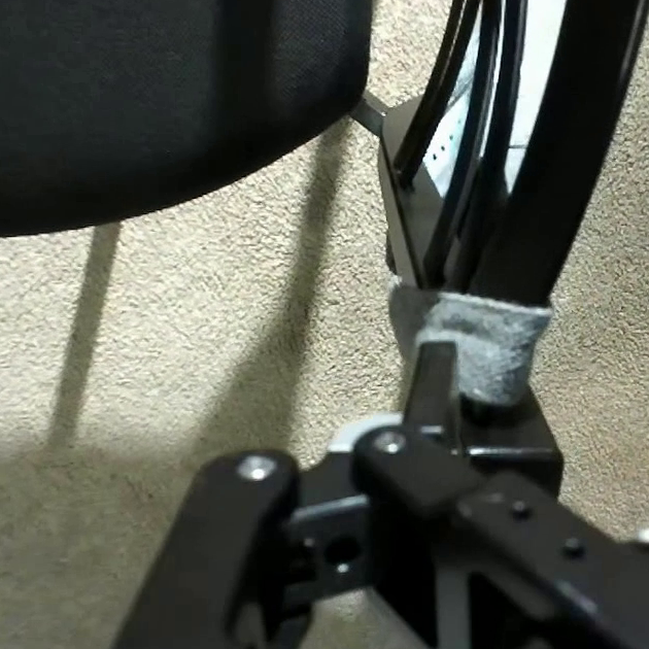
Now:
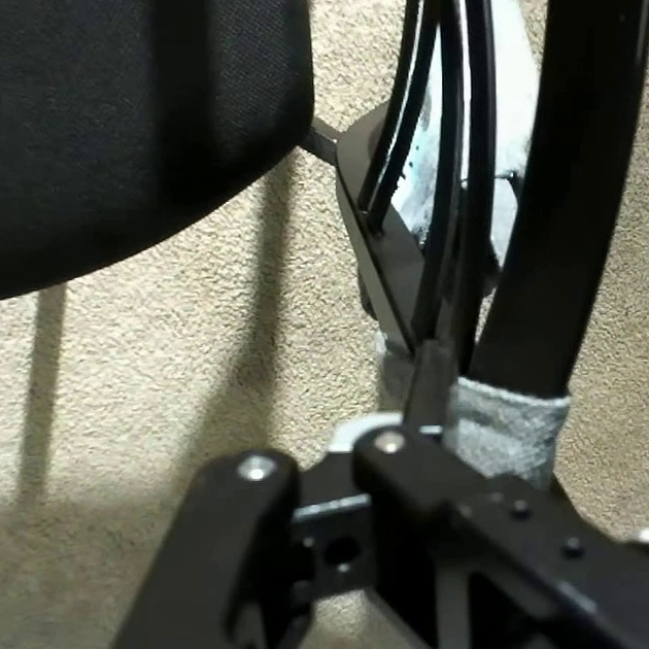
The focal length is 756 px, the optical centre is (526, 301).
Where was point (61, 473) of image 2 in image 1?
[91, 419]
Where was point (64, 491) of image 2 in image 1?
[92, 437]
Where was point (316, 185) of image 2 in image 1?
[364, 167]
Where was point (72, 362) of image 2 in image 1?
[114, 312]
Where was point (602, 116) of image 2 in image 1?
[605, 36]
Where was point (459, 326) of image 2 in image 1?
[463, 254]
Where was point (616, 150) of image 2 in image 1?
[615, 68]
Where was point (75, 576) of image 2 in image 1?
[92, 521]
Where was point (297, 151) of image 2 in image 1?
[348, 126]
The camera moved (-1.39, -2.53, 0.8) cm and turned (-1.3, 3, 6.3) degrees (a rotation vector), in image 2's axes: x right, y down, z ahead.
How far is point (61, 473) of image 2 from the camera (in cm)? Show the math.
Match in image 1: (91, 419)
Lens distortion: small
Without the rotation = (91, 419) rotated by (1.3, -3, -6.3) degrees = (54, 455)
Disparity in y = 455 - 473 = -18 px
Pixels from centre = 455 - 301 = 154 px
Depth = (focal length × move down - pixels from centre × move ahead) / disparity = (756 × (-2.53) - 154 × 0.8) / (-18) = (-1912.68 - 123.2) / (-18) = -2035.88 / (-18) = 113.1 cm
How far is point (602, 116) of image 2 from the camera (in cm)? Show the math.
Match in image 1: (605, 36)
Lens distortion: small
Without the rotation = (605, 36) rotated by (1.3, -3, -6.3) degrees = (535, 13)
Disparity in y = 13 - 116 = -103 px
Pixels from centre = 13 - 301 = -288 px
Depth = (focal length × move down - pixels from centre × move ahead) / disparity = (756 × (-2.53) - (-288) × 0.8) / (-103) = (-1912.68 - (-230.4)) / (-103) = -1682.28 / (-103) = 16.3 cm
